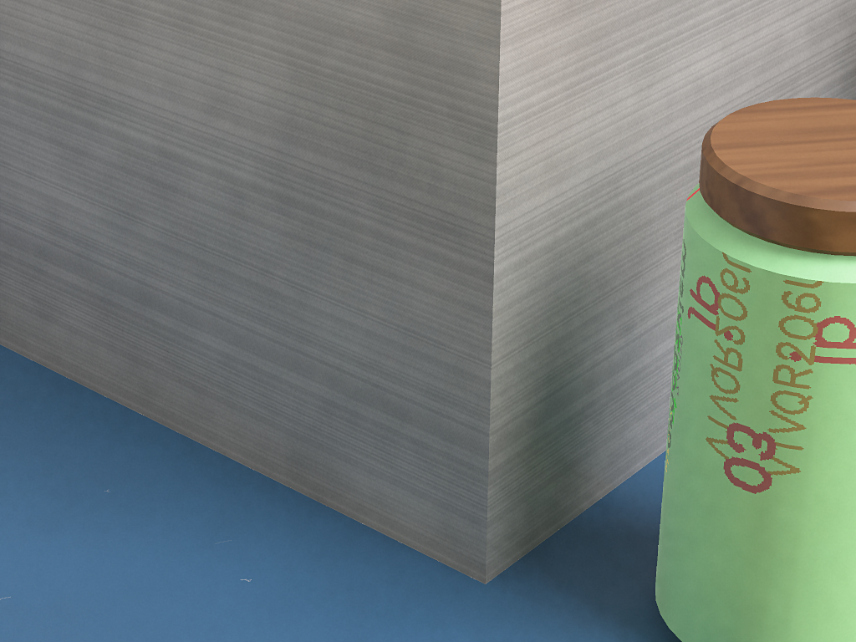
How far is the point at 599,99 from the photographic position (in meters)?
0.56

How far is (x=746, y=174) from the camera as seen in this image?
19.38 inches

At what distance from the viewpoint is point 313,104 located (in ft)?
1.85

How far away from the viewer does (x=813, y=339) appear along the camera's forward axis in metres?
0.49

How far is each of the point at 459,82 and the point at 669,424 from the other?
0.11 meters

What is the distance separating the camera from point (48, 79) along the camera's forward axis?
2.105 feet

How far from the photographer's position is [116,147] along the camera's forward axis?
0.63 meters

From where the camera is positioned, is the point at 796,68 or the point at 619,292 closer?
the point at 619,292

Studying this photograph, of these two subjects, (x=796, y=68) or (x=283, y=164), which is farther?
(x=796, y=68)

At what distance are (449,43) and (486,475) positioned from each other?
0.432 ft

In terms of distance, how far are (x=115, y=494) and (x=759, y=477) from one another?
223 millimetres

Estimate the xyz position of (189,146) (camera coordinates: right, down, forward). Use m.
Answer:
(-0.074, -0.054, 0.608)

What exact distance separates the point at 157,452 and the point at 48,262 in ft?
0.26

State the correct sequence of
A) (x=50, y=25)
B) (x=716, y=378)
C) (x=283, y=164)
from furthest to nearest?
(x=50, y=25) → (x=283, y=164) → (x=716, y=378)

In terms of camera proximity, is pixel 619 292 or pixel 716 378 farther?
pixel 619 292

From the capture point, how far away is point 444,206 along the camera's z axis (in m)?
0.55

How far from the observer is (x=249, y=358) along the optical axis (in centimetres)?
62.8

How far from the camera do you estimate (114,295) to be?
2.174 ft

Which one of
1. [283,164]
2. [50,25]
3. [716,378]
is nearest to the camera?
[716,378]

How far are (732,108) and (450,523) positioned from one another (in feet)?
0.52

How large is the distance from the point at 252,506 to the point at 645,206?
0.520ft

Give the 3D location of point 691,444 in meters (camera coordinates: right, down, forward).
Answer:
(0.072, 0.034, 0.532)

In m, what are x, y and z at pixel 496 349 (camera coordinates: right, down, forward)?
(0.020, 0.008, 0.557)
